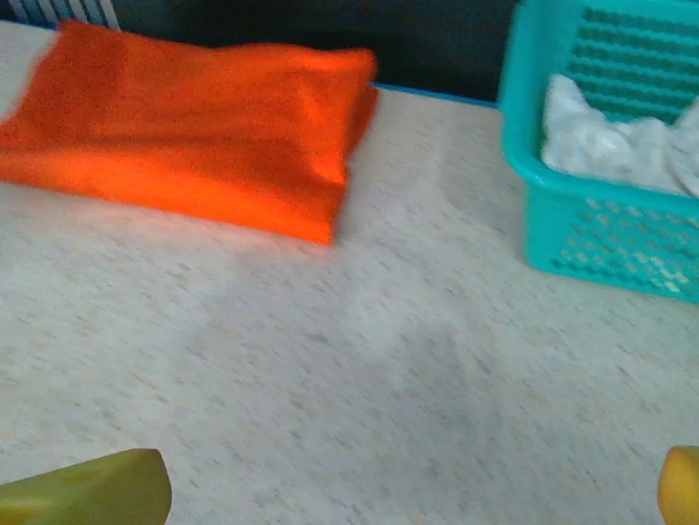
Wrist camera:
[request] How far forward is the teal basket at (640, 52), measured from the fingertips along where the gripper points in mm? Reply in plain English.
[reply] Roughly 382 mm ahead of the tips.
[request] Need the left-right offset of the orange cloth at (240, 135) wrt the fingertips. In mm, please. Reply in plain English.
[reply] Roughly 127 mm to the left.
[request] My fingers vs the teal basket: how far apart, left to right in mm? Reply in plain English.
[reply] Maybe 190 mm to the right.
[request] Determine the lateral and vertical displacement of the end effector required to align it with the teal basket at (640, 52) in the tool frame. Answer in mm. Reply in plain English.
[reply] Go 190 mm to the right and 71 mm up.
